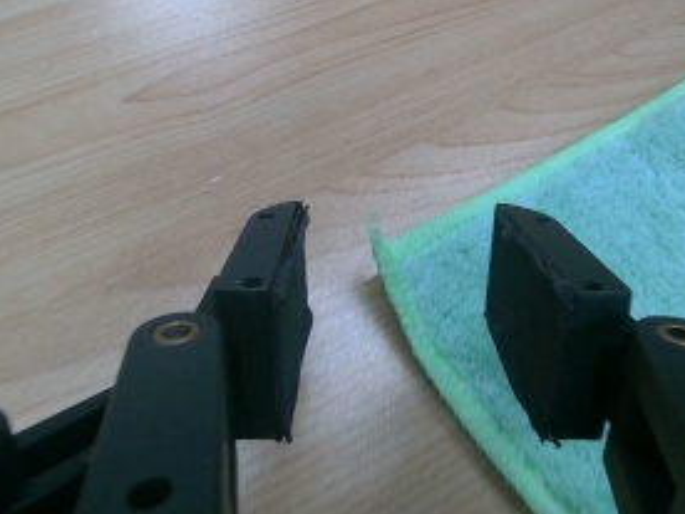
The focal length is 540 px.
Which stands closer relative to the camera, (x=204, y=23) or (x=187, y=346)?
(x=187, y=346)

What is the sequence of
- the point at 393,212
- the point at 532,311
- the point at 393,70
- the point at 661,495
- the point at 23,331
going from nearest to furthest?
the point at 661,495, the point at 532,311, the point at 23,331, the point at 393,212, the point at 393,70

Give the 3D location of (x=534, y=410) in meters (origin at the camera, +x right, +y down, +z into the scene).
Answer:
(0.031, 0.025, 0.085)

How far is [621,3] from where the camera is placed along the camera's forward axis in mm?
197

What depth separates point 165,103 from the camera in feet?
0.53

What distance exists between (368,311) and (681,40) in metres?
0.16

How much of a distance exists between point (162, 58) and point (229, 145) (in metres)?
0.04

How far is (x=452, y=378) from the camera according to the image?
13.0cm

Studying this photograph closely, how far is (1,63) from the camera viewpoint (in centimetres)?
16.2

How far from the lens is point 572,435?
0.08m

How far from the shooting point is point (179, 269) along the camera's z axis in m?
0.14

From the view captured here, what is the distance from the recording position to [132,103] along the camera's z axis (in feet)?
0.52

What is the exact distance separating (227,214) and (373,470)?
7.5 centimetres

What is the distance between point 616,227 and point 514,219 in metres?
0.07

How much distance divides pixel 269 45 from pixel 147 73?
0.126 feet

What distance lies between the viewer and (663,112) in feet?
0.57

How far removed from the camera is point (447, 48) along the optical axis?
17.9cm

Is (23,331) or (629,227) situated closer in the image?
(23,331)

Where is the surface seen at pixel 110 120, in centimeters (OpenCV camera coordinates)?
(-6.6, -3.9, 15.6)

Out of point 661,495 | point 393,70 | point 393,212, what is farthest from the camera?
point 393,70

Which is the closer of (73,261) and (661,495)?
(661,495)

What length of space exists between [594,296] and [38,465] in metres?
0.07

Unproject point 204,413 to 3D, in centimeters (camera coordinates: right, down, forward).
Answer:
(-1.5, 1.7, 6.1)
